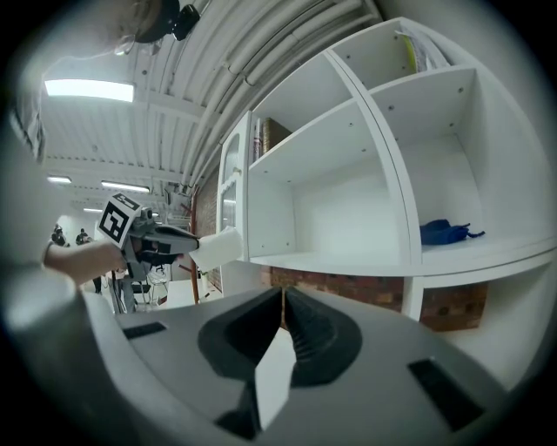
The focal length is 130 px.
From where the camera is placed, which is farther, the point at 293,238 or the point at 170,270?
the point at 170,270

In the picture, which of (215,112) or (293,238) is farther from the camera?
(215,112)

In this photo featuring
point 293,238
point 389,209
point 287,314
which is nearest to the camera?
point 287,314

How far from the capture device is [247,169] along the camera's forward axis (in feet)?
1.482

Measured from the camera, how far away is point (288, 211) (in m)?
0.575

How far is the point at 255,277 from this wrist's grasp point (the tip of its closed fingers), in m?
0.687

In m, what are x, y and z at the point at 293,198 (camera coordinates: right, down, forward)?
(0.056, -0.112, 0.606)

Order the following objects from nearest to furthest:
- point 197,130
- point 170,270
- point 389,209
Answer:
1. point 389,209
2. point 197,130
3. point 170,270

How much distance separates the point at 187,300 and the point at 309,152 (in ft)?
5.292

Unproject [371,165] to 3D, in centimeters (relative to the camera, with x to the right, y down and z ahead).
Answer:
(29.8, -18.7, 37.0)

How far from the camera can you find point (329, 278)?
0.525 m

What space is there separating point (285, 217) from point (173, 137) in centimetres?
242.7

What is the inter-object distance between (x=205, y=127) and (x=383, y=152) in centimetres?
167.4

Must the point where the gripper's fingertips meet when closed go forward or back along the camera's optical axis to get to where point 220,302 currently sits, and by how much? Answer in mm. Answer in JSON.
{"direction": "back", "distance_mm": 34}

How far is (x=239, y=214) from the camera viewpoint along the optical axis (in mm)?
428

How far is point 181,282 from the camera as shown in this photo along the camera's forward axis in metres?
1.613

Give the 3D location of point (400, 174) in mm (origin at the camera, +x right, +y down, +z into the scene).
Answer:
(172, -69, 145)

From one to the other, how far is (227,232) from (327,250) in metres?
0.363

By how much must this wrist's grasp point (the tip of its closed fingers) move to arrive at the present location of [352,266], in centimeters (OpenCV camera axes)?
(12.2, 1.8, 8.5)

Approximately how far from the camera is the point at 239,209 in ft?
1.422

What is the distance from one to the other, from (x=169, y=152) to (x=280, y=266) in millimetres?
3002

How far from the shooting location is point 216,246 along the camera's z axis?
0.843 ft

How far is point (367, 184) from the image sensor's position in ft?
1.245

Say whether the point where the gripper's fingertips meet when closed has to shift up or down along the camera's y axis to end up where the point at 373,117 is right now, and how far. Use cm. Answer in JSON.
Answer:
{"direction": "up", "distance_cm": 23.8}

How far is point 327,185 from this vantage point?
19.13 inches

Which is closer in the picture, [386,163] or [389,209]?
[386,163]

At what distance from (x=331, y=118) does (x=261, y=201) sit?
338mm
